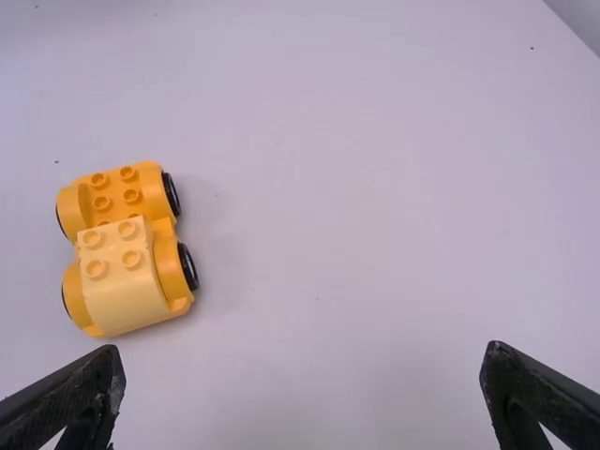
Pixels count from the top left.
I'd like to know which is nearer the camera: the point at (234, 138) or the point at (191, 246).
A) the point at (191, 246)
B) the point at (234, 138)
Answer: A
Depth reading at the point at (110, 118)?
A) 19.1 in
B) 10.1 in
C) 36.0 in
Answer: B
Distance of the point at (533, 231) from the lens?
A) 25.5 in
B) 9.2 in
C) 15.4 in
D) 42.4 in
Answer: B
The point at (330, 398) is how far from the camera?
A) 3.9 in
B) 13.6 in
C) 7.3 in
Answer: C
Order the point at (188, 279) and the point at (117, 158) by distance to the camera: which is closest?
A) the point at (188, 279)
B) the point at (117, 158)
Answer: A
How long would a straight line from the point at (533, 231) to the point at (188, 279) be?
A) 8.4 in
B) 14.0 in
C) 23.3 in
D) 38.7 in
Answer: A
